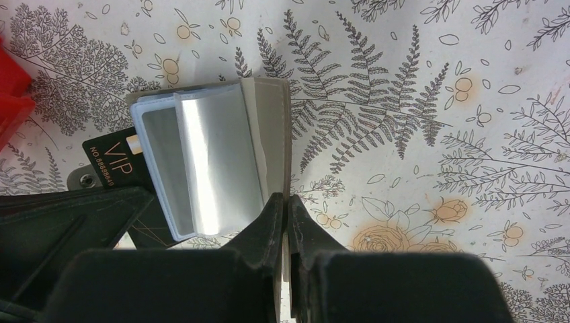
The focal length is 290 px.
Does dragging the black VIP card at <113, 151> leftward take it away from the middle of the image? yes
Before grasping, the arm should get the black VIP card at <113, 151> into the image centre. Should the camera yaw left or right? left
